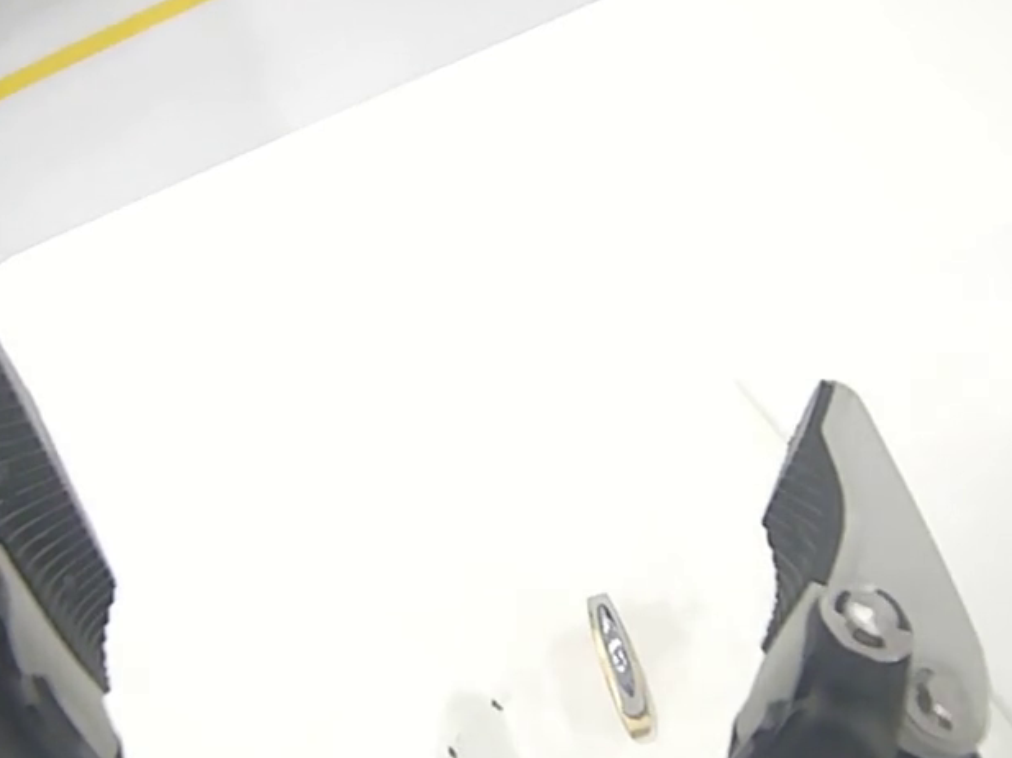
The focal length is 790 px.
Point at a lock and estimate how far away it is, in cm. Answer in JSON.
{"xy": [622, 665], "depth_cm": 28.5}
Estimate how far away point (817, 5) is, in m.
0.424
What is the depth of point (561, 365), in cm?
36.0
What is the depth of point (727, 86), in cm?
41.3
